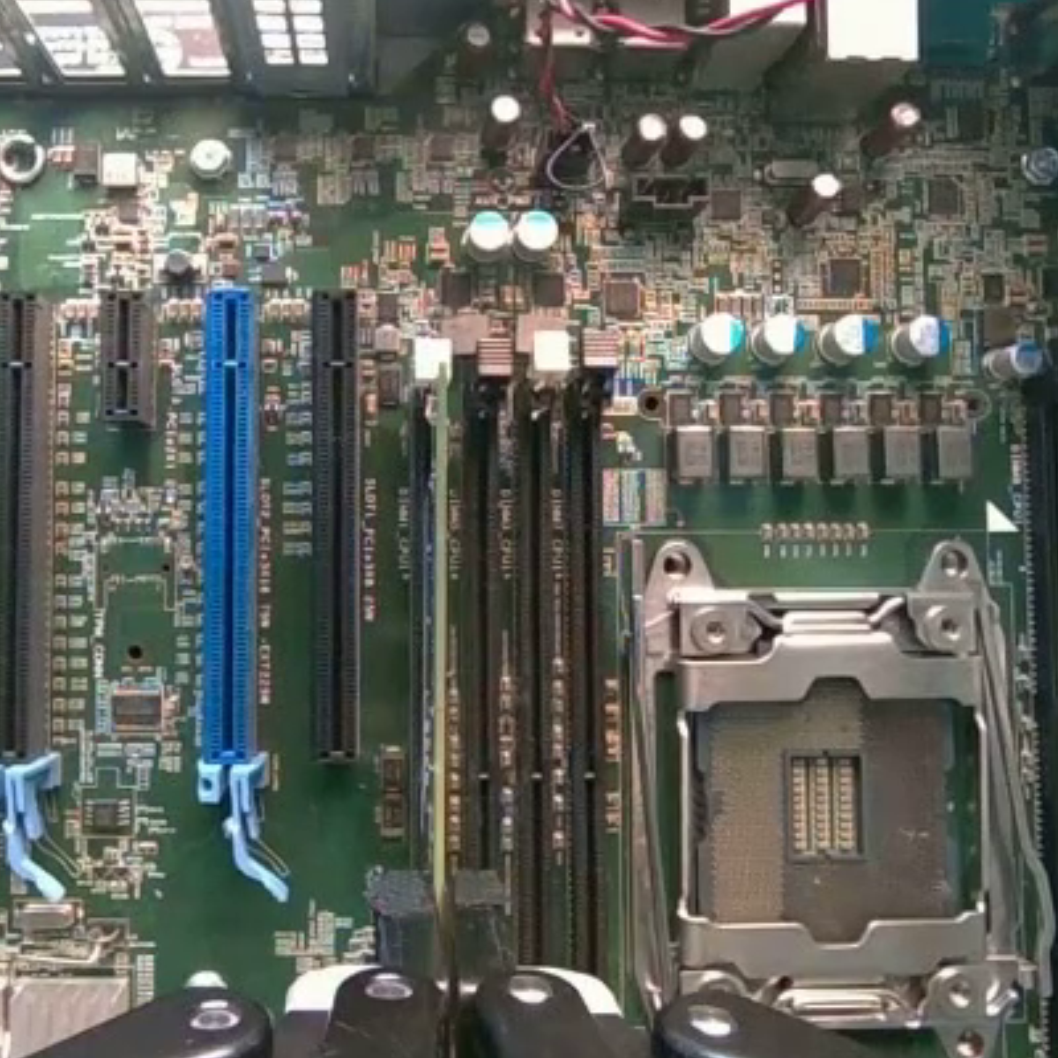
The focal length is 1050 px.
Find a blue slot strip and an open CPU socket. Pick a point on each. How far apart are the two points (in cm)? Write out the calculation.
Blue slot strip: at (228, 543), depth: about 20.0 cm
Open CPU socket: at (829, 781), depth: about 20.3 cm
Offset in the image plane: about 12.6 cm
Depth offset = 20.3 - 20.0 = 0.3 cm
Distance = sqrt(offset in the image plane^2 + depth offset^2) = sqrt(12.6^2 + 0.3^2) = 12.6 cm
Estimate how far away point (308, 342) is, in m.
0.21
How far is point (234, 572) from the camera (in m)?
0.20
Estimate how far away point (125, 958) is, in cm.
20.1
